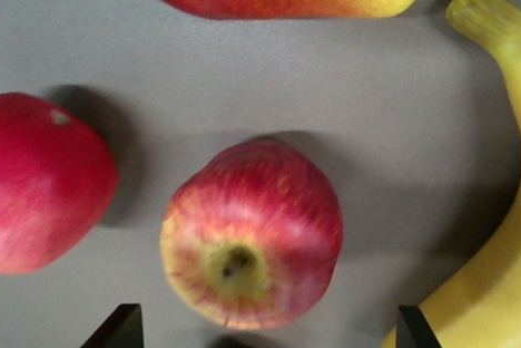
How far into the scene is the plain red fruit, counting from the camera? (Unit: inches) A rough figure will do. 6
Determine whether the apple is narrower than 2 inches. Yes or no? no
